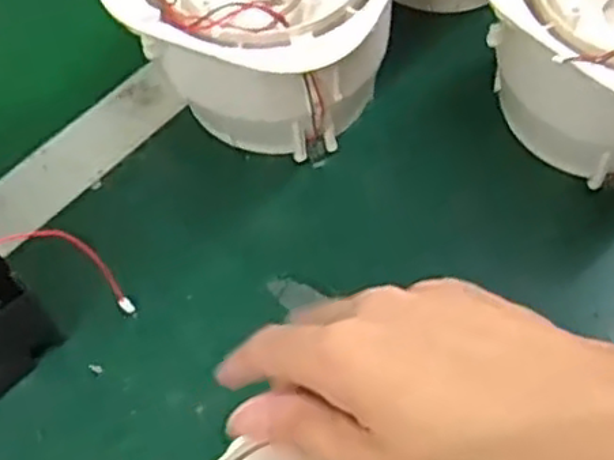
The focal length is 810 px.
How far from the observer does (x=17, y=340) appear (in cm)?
39.5

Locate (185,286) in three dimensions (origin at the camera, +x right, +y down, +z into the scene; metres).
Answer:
(-0.062, 0.029, 0.429)

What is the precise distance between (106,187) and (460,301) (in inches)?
10.05

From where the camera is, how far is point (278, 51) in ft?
1.255

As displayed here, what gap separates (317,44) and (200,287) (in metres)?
0.140

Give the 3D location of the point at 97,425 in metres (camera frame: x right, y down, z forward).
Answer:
(-0.098, 0.093, 0.393)

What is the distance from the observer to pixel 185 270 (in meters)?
0.435

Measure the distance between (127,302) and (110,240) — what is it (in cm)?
4.1

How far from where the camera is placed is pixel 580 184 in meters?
0.438

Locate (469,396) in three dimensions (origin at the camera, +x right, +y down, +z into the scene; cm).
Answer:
(4.6, 4.7, 22.7)

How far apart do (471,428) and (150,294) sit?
0.236 metres

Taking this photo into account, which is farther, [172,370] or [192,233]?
[192,233]

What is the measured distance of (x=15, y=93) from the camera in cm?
101.9

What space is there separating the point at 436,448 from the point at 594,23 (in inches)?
11.34

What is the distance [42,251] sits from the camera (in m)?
0.415

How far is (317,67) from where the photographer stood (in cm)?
38.1

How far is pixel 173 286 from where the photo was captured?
428 millimetres

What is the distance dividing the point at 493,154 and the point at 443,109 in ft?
0.128

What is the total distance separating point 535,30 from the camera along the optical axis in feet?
1.213
